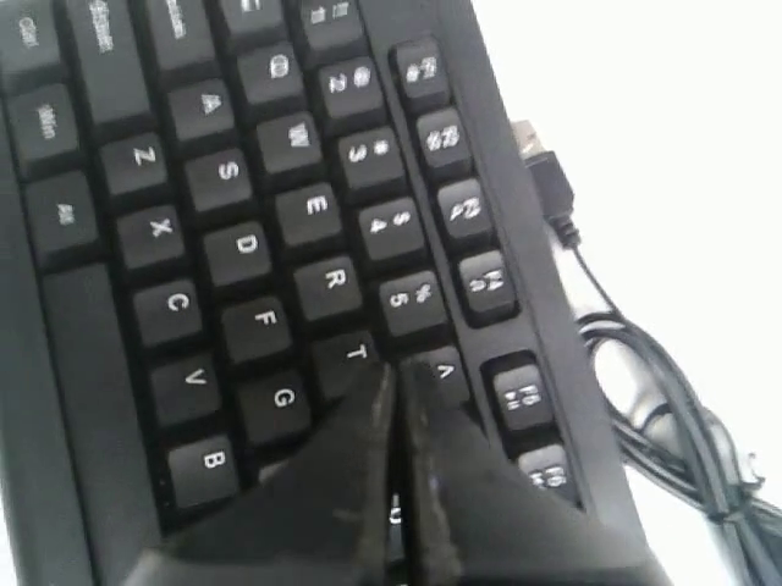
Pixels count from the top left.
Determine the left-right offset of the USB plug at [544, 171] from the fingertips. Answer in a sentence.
Lining my fingers up with the USB plug at [544, 171] takes a sideways move of 4.3 cm right.
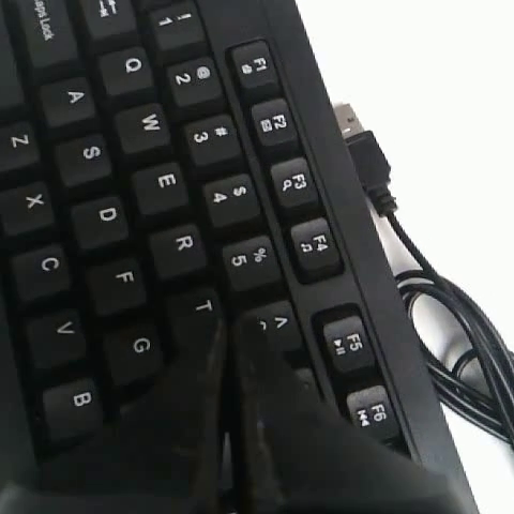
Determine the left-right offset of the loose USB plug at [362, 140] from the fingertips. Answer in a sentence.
Lining my fingers up with the loose USB plug at [362, 140] takes a sideways move of 4.6 cm right.
